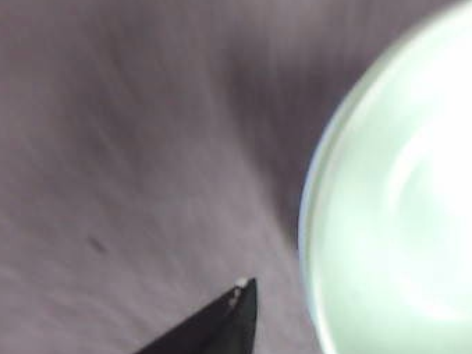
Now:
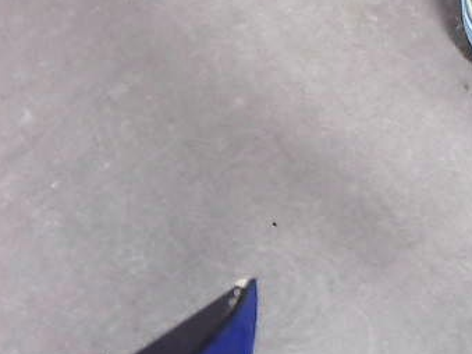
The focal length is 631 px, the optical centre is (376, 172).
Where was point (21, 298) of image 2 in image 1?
out of view
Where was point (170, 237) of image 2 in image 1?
out of view
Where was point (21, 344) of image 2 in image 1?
out of view
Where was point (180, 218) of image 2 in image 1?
out of view
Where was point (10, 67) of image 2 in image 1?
out of view
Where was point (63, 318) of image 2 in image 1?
out of view
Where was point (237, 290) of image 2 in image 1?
on the gripper
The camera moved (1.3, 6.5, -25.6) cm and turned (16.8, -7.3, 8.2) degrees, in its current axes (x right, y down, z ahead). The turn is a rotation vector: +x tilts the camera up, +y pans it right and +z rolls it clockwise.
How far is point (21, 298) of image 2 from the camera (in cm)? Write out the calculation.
Match in image 1: out of view, so can't triangulate
Depth ≈ 44.6 cm
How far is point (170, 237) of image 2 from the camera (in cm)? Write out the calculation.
Match in image 1: out of view, so can't triangulate
Depth ≈ 46.5 cm
